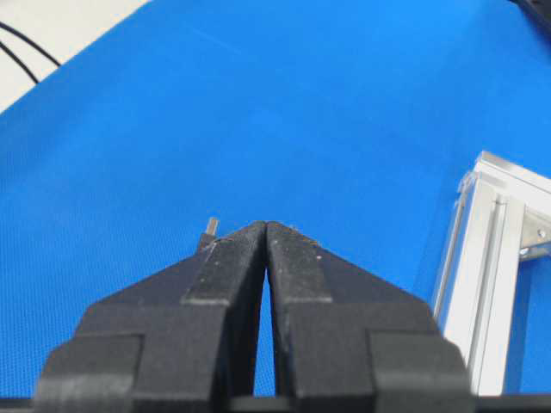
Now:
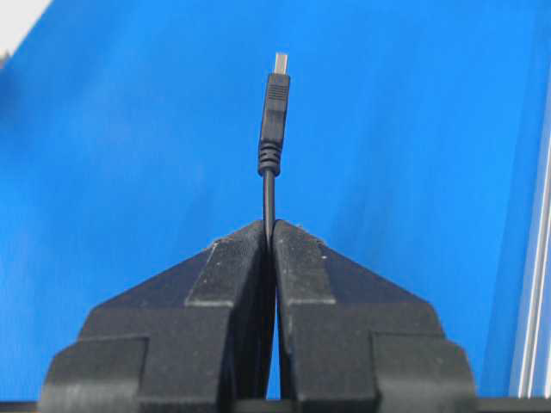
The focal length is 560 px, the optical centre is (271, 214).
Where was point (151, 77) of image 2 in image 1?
[103, 172]
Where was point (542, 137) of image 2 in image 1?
[435, 282]
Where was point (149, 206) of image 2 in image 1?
[74, 283]
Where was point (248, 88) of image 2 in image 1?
[188, 197]
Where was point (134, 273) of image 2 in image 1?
[45, 341]
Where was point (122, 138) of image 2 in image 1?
[64, 219]
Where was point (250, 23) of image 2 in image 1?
[201, 145]
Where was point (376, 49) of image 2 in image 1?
[306, 186]
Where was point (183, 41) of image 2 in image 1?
[140, 148]
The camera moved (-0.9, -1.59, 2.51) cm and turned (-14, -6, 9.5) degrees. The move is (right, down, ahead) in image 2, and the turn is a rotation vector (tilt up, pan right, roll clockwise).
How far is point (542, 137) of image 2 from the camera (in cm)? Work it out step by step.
In image 1: (435, 282)
Lens distortion: small
Without the rotation = (435, 282) rotated by (14, 6, -9.5) degrees = (500, 111)
Disparity in x = 500 - 542 = -42 px
Pixels from centre = 500 - 271 = 229 px
Depth = (focal length · move right - pixels from centre · move ahead) / disparity = (560 · (-0.9) - 229 · 2.51) / (-42) = (-504 - 574.79) / (-42) = -1078.79 / (-42) = 25.7 cm
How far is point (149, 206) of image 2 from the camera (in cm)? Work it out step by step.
In image 1: (74, 283)
Lens distortion: small
Without the rotation = (74, 283) rotated by (14, 6, -9.5) degrees = (141, 172)
Disparity in y = 172 - 206 = -34 px
Pixels from centre = 172 - 214 = -42 px
Depth = (focal length · move down - pixels from centre · move ahead) / disparity = (560 · (-1.59) - (-42) · 2.51) / (-34) = (-890.4 - (-105.42)) / (-34) = -784.98 / (-34) = 23.1 cm
